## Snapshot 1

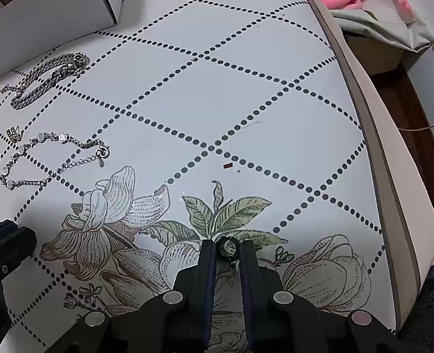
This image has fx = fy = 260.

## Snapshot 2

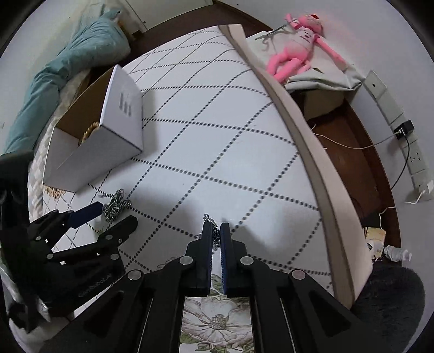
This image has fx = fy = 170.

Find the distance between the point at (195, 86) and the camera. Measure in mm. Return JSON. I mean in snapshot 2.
{"answer_mm": 191}
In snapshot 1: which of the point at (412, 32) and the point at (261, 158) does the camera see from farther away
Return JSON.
{"answer": "point at (412, 32)"}
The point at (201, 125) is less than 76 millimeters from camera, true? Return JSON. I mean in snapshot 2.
{"answer": false}
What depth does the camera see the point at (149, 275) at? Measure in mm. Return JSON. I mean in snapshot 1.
{"answer_mm": 127}
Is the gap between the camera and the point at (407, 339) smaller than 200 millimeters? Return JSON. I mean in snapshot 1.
{"answer": true}
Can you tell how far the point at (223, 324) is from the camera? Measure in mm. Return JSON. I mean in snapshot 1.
{"answer_mm": 118}
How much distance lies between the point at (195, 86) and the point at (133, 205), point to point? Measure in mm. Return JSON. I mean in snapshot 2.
{"answer_mm": 166}
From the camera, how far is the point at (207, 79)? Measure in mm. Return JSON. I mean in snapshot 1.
{"answer_mm": 151}
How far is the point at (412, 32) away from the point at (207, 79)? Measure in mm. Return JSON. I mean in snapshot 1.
{"answer_mm": 649}
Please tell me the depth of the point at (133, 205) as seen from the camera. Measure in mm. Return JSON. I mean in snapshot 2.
{"answer_mm": 176}
